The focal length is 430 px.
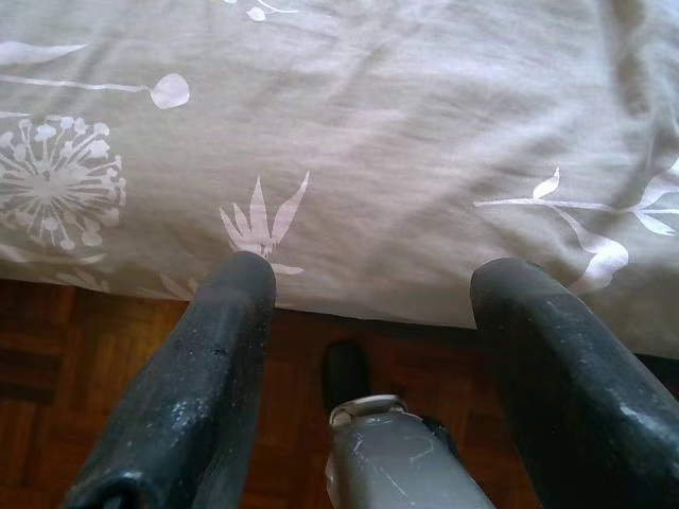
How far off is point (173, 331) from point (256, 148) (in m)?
0.196

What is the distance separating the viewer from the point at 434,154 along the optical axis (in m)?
0.245

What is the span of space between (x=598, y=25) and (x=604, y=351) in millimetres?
264

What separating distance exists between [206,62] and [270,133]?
5.7cm

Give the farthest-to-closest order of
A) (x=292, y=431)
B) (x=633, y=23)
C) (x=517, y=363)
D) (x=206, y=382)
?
(x=292, y=431) > (x=633, y=23) > (x=517, y=363) > (x=206, y=382)

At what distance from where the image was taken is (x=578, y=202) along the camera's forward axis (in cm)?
24.0

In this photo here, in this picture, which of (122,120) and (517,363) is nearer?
(517,363)

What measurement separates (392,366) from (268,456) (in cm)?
24.4

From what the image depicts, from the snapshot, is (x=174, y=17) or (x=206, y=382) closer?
(x=206, y=382)

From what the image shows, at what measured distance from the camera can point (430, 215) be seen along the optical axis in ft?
0.801

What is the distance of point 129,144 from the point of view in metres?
0.250

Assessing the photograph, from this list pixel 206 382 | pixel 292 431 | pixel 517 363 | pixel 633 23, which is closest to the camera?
pixel 206 382

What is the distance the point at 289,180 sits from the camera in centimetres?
24.8

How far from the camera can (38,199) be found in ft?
0.850

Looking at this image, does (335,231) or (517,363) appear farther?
(335,231)

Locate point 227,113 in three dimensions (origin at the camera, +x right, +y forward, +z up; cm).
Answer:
(-6.5, 24.8, 8.1)

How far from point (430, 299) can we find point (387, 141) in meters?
0.098

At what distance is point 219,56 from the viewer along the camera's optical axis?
0.819ft

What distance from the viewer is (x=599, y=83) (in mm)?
245

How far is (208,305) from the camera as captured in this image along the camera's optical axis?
71mm

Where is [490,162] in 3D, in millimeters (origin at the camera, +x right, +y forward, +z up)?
(87, 243, 52)

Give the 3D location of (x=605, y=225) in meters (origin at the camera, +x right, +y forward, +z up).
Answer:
(0.152, 0.240, 0.016)

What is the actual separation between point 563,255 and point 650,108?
0.324 ft
